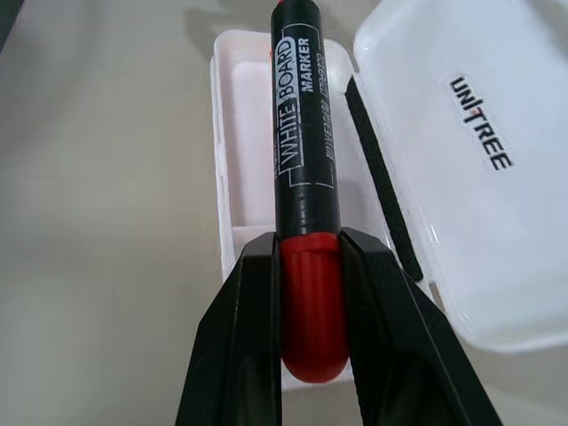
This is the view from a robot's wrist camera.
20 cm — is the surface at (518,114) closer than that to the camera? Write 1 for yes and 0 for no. 1
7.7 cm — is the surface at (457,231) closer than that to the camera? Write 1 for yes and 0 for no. 0
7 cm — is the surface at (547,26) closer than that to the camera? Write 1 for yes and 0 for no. 0
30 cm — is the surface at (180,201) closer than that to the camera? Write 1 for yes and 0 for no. 1
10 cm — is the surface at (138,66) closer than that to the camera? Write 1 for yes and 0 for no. 0
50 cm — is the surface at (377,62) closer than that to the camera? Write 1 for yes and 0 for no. 1
